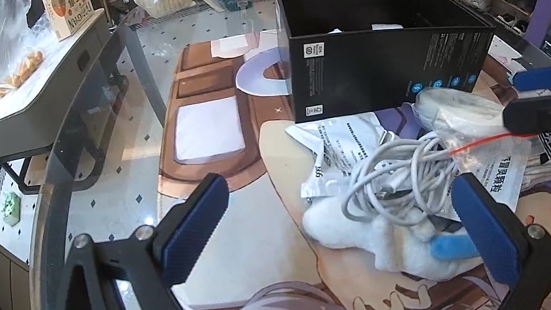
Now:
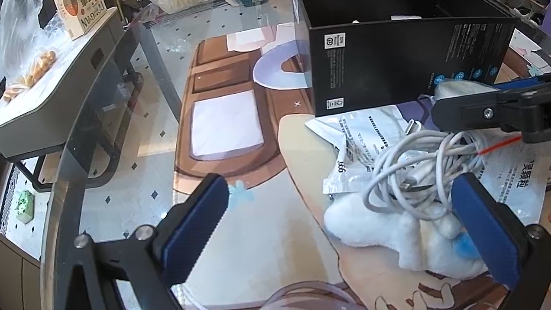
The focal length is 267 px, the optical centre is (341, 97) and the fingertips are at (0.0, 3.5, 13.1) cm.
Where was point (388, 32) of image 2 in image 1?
[367, 41]
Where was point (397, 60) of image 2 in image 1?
[375, 69]
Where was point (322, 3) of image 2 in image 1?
[303, 12]
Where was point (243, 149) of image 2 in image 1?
[225, 154]
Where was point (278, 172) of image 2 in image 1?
[259, 177]
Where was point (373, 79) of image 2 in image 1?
[352, 87]
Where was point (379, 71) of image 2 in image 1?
[358, 79]
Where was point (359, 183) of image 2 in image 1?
[336, 187]
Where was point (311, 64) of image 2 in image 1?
[291, 72]
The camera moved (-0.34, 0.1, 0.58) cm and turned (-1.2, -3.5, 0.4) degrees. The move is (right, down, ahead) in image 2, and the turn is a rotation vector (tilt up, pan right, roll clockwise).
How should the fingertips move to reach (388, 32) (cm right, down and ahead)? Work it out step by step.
In image 1: (367, 41)
Lens distortion: small
Corrected for the turn = (367, 41) rotated by (1.2, 3.5, -0.4) degrees = (383, 34)
Shift in x = 383 - 388 = -5 px, too small to triangulate
Estimated depth ~ 16.3 cm
Right of the camera ~ 3.0 cm
Down from the camera ~ -4.1 cm
From the fingertips = (right, down, depth) - fingertips = (3.0, -4.1, 16.3) - (0.0, 3.5, 13.1) = (3.0, -7.6, 3.2) cm
Between the fingers? no
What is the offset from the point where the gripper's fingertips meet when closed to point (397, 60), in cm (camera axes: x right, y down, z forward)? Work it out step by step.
In image 1: (375, 69)
Lens distortion: small
Corrected for the turn = (375, 69) rotated by (1.2, 3.5, -0.4) degrees = (392, 63)
Shift in x = 392 - 397 = -5 px, too small to triangulate
Estimated depth ~ 18.1 cm
Right of the camera = (x - centre x) * depth / focal length = (397 - 341) * 18.1 / 267 = 3.8 cm
Down from the camera = (y - centre y) * depth / focal length = (60 - 97) * 18.1 / 267 = -2.5 cm
From the fingertips = (right, down, depth) - fingertips = (3.8, -2.5, 18.1) - (0.0, 3.5, 13.1) = (3.8, -6.0, 5.0) cm
Between the fingers? no
